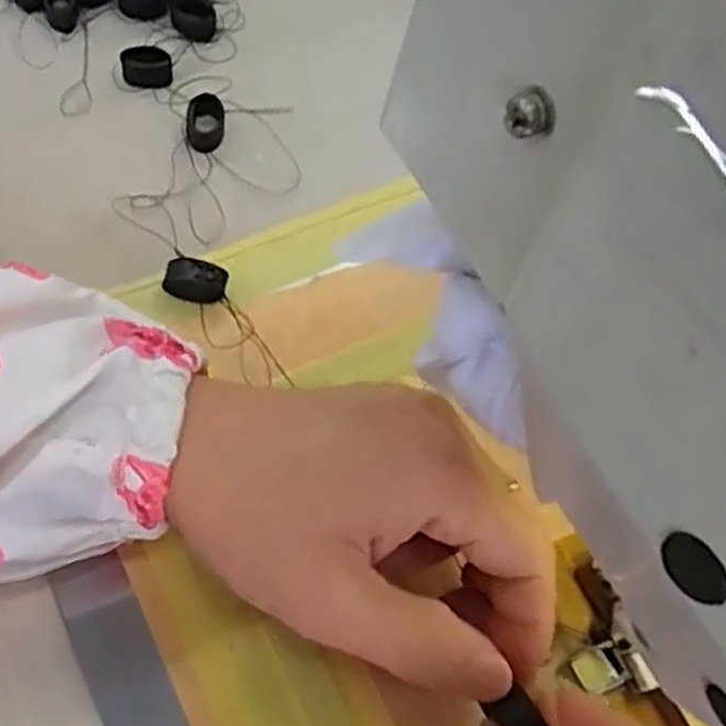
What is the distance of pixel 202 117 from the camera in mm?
312

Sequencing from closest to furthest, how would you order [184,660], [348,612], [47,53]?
1. [348,612]
2. [184,660]
3. [47,53]

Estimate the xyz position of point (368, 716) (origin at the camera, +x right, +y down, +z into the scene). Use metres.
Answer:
(0.001, 0.101, 0.230)

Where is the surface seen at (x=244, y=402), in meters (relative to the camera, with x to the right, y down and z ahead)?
(-0.031, 0.011, 0.209)

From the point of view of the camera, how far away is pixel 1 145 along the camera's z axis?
0.297 meters

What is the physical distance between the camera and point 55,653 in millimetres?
226

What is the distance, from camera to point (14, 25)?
32.4 centimetres

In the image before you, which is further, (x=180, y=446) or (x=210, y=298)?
(x=210, y=298)

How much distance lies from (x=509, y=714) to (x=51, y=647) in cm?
13.0

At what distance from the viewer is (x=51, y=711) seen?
21.9 centimetres

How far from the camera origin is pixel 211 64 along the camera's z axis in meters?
0.331

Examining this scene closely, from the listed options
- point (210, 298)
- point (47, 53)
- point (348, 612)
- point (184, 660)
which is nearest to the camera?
point (348, 612)

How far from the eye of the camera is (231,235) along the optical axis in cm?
29.8

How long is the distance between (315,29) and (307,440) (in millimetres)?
212

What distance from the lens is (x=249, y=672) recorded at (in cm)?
23.0

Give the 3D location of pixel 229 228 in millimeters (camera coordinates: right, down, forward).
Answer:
(-50, -49, 299)

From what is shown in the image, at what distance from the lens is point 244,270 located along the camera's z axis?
0.291m

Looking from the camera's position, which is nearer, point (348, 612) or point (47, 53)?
point (348, 612)

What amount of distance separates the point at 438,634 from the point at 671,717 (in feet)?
0.279

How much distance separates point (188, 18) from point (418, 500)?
242 millimetres

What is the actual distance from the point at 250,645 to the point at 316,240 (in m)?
0.149

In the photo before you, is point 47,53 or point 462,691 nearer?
point 462,691

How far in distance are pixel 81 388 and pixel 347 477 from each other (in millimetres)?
69
